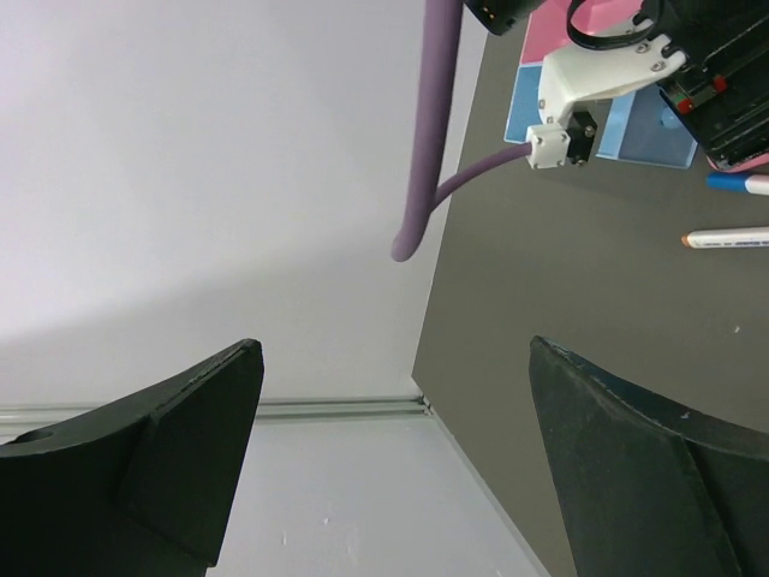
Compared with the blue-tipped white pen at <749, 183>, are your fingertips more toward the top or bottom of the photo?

Bottom.

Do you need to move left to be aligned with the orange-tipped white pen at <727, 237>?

no

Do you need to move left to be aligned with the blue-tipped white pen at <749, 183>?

no

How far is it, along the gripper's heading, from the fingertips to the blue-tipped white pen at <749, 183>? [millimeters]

Roughly 182mm.

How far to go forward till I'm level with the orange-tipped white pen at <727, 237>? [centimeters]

Approximately 16.3cm.

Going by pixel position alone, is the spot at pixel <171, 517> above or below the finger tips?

Below.

